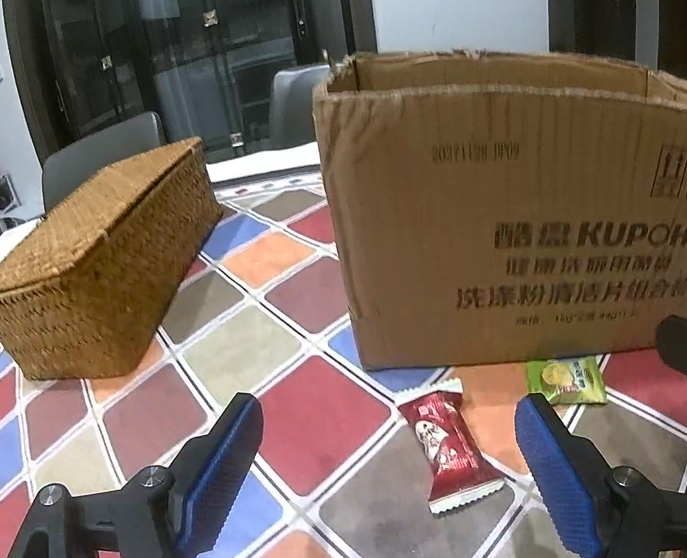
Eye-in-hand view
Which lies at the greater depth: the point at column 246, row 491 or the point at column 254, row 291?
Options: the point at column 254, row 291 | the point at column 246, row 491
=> the point at column 254, row 291
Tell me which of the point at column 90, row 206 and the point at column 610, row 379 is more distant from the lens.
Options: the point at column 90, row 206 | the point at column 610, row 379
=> the point at column 90, row 206
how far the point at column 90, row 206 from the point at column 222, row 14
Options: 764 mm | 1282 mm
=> 1282 mm
